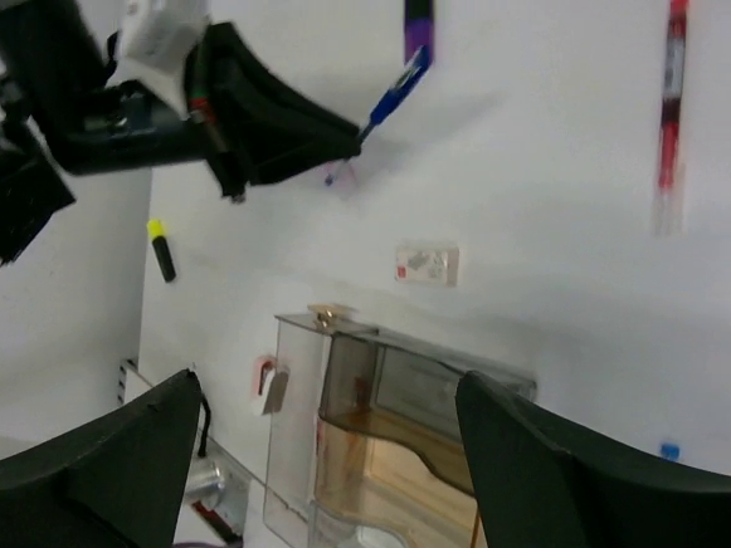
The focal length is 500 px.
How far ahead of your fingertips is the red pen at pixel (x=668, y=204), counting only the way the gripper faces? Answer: 0.162m
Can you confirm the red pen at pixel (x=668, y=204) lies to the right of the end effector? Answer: Yes
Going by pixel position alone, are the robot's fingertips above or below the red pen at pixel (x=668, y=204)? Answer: Below
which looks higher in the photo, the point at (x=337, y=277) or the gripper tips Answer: The point at (x=337, y=277)
